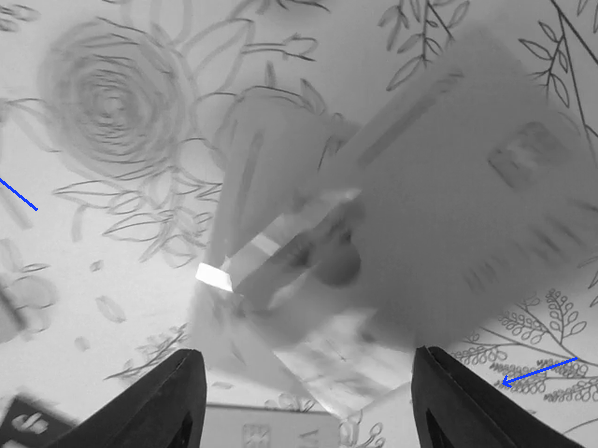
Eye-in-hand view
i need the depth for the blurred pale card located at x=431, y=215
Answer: about 4.1 inches
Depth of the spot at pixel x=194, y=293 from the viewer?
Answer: about 4.7 inches
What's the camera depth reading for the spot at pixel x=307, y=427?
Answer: about 5.2 inches
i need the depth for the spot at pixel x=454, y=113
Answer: about 3.7 inches
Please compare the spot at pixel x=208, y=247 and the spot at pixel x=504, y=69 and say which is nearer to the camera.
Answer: the spot at pixel x=504, y=69
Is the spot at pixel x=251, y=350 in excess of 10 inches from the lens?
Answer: no
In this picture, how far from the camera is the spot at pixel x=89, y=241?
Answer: about 4.6 inches
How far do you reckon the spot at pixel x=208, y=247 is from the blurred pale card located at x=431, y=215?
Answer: about 2.4 inches
